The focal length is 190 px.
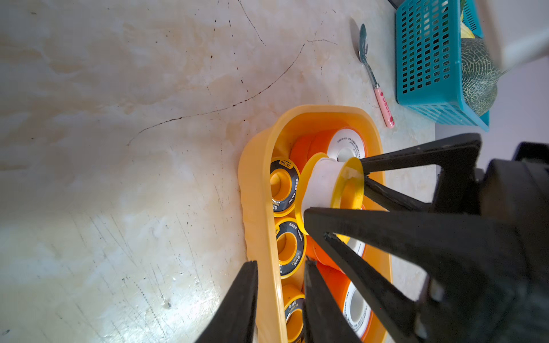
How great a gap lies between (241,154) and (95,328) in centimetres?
14.6

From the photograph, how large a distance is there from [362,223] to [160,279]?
0.145m

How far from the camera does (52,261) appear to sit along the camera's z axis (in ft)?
0.356

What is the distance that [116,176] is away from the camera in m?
0.126

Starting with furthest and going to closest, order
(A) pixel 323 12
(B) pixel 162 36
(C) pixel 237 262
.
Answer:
(A) pixel 323 12 → (C) pixel 237 262 → (B) pixel 162 36

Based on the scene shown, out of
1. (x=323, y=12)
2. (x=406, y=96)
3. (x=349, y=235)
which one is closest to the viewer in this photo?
(x=349, y=235)

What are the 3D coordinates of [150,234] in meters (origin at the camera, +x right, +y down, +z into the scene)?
(-0.090, 0.046, 0.137)

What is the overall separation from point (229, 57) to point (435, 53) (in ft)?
1.187

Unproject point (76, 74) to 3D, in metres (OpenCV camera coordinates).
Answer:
(-0.121, -0.052, 0.116)

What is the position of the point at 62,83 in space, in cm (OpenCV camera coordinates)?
(-12.5, -4.5, 11.2)

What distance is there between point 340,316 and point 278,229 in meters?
0.122

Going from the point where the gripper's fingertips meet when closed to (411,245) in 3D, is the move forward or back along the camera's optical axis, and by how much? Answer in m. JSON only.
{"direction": "back", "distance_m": 0.028}

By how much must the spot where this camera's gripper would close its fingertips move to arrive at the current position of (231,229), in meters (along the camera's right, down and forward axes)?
(-0.041, 0.004, 0.079)

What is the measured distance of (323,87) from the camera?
25.7 cm

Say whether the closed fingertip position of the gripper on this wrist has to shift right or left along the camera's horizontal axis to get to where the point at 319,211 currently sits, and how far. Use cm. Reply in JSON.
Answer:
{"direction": "right", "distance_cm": 2.4}

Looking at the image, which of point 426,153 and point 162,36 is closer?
point 426,153

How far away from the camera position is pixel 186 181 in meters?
0.152

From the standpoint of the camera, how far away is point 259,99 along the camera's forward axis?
0.195m

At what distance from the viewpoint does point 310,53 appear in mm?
243

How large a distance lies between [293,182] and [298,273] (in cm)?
10.6

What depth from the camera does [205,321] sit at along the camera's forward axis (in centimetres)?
16.0

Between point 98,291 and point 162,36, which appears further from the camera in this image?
point 162,36

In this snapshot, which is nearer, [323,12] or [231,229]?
[231,229]

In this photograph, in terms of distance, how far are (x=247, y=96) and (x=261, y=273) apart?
0.475ft

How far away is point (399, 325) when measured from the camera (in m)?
0.082

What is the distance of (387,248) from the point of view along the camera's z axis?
0.074 m

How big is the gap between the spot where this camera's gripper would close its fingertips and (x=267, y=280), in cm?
4.1
